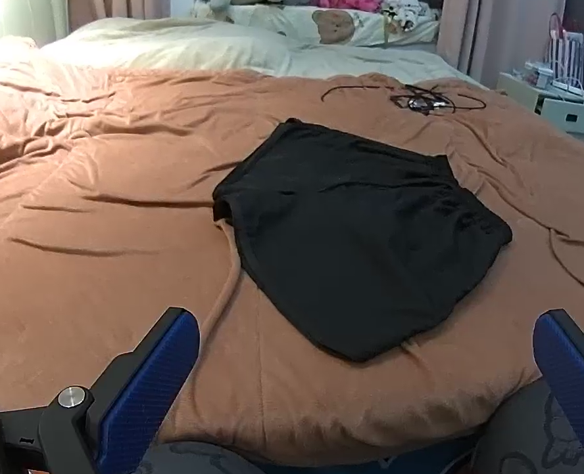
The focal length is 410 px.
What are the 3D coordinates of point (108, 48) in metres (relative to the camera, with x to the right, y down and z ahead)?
(-0.631, -0.590, 1.142)

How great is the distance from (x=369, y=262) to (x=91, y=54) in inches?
45.83

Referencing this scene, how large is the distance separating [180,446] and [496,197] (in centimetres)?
55.5

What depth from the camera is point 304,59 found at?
1.32m

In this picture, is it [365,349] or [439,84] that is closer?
[365,349]

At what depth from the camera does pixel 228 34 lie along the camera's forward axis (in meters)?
1.25

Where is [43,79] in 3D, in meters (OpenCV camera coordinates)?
(-0.655, -0.371, 0.847)

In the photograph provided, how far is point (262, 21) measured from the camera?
1612mm

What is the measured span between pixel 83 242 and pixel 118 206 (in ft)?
0.30

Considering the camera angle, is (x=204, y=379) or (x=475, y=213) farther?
(x=475, y=213)

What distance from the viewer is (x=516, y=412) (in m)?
0.28

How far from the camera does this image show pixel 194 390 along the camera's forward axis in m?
0.30

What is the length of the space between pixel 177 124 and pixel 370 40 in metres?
1.28

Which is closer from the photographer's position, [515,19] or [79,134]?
[79,134]

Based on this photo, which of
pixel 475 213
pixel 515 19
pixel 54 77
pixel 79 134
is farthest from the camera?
pixel 515 19

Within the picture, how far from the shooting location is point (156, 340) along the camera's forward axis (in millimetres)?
98

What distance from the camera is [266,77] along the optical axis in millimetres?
1066

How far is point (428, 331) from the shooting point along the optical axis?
34.4 centimetres

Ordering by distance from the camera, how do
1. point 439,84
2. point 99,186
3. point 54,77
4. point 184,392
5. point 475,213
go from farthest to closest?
point 439,84 → point 54,77 → point 99,186 → point 475,213 → point 184,392

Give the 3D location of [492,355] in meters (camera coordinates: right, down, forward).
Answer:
(0.175, 0.111, 0.324)

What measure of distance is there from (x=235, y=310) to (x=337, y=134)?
43.0cm

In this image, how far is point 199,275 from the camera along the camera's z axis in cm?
42.3

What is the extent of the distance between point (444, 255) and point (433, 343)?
11.5cm
